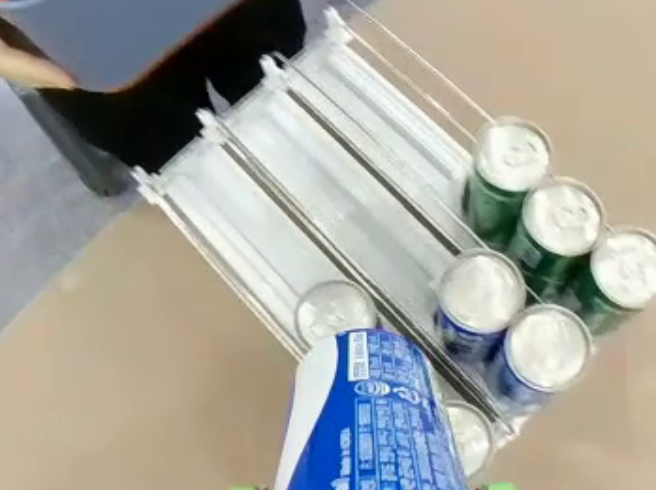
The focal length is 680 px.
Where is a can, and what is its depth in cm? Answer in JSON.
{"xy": [480, 291], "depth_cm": 39.9}
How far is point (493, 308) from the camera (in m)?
0.396
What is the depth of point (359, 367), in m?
0.177
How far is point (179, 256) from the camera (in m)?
0.572
